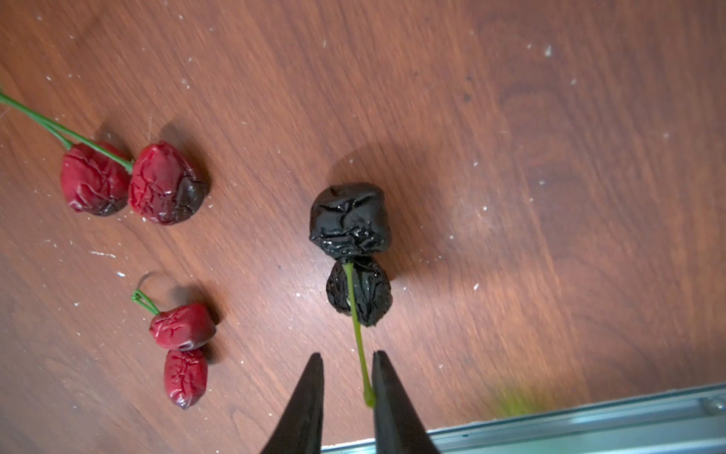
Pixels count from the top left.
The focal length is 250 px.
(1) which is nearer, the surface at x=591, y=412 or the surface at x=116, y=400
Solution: The surface at x=591, y=412.
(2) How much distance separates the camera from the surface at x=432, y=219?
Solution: 11.0 cm.
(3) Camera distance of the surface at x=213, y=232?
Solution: 13.6 cm.
